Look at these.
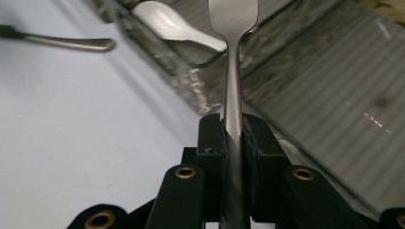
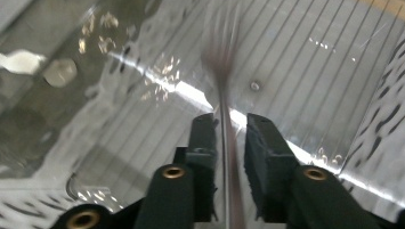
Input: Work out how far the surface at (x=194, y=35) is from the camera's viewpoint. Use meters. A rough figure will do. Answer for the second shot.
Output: Estimated at 0.19 m.
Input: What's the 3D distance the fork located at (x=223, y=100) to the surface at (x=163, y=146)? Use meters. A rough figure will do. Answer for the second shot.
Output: I get 0.05 m.
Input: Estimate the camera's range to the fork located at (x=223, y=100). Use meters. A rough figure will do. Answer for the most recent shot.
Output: 0.17 m or so.
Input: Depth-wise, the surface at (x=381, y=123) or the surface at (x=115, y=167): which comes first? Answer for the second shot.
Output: Should be the surface at (x=381, y=123).
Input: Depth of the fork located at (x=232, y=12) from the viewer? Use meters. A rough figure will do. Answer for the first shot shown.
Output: Roughly 0.16 m.
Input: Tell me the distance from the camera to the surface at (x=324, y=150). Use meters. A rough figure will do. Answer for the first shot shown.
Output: About 0.21 m from the camera.
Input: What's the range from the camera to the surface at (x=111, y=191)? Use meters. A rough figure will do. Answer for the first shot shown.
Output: I'd estimate 0.21 m.
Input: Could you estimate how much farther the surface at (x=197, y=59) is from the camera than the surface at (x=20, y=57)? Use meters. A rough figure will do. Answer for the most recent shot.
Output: Just about 0.07 m.
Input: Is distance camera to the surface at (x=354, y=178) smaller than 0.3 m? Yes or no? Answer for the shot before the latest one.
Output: yes
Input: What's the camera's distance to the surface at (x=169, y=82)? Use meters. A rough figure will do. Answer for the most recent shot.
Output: I'd estimate 0.18 m.
